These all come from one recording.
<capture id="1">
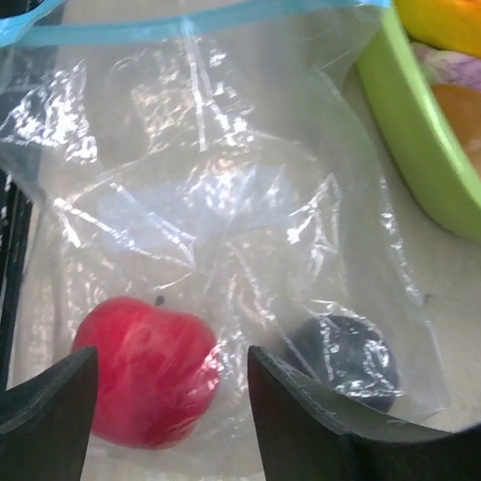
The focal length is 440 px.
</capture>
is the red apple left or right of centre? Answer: left
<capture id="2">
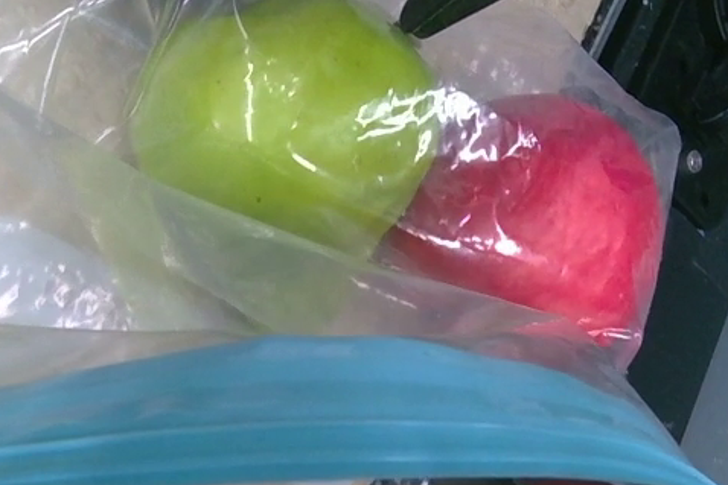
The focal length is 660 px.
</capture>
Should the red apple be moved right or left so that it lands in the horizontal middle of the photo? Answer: left
